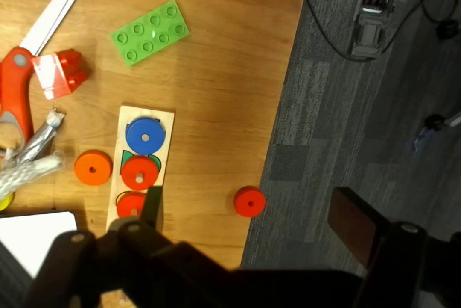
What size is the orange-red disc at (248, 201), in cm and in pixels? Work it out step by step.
Physical span ≈ 3.5 cm
Endpoints: (238, 212), (259, 191)
Apparent span = √((259 − 238)² + (212 − 191)²) = 30 px
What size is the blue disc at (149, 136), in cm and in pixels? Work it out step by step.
Physical span ≈ 3.8 cm
Endpoints: (126, 136), (164, 136)
Apparent span = 164 − 126 = 38 px
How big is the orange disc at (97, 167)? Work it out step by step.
Physical span ≈ 3.8 cm
Endpoints: (74, 167), (112, 167)
Apparent span = 112 − 74 = 38 px
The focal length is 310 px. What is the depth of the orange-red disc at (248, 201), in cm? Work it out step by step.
Depth = focal length × physical span ÷ apparent span = 310 × 3.5 ÷ 30 = 36.2 cm
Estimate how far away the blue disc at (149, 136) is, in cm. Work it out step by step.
Depth = focal length × physical span ÷ apparent span = 310 × 3.8 ÷ 38 = 31.0 cm
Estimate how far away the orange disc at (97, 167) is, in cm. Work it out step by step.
Depth = focal length × physical span ÷ apparent span = 310 × 3.8 ÷ 38 = 31.0 cm
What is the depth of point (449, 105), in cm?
139.6
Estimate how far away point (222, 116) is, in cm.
33.3
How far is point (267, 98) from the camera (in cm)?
33.3
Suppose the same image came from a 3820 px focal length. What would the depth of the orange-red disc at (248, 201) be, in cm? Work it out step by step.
Depth = focal length × physical span ÷ apparent span = 3820 × 3.5 ÷ 30 = 445.7 cm
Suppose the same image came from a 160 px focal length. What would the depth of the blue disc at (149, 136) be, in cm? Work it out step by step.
Depth = focal length × physical span ÷ apparent span = 160 × 3.8 ÷ 38 = 16.0 cm
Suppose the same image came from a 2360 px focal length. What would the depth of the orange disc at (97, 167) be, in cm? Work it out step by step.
Depth = focal length × physical span ÷ apparent span = 2360 × 3.8 ÷ 38 = 236.0 cm
